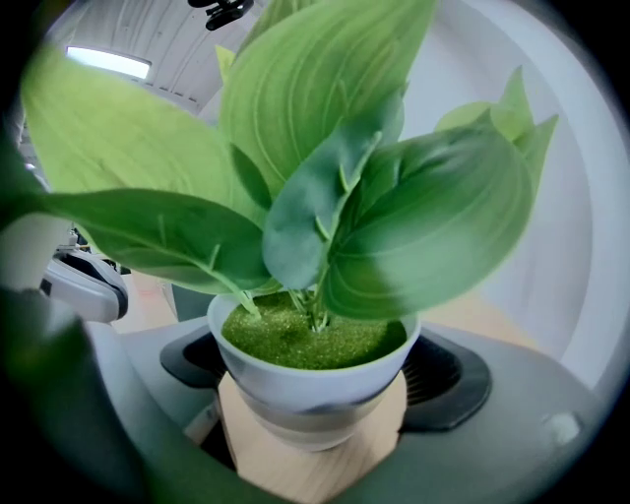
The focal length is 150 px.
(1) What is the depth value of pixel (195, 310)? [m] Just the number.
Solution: 0.187
